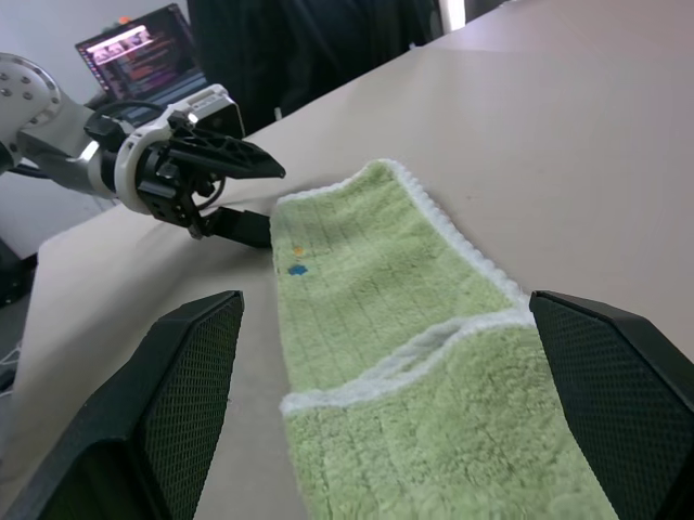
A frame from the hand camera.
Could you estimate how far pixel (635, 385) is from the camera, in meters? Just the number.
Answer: 0.065
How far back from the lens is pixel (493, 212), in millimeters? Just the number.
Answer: 274
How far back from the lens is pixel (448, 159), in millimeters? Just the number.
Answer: 348
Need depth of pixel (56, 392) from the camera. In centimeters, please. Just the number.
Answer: 28.3
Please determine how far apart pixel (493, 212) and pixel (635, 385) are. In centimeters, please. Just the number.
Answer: 22.1
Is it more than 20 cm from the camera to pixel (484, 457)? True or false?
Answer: false
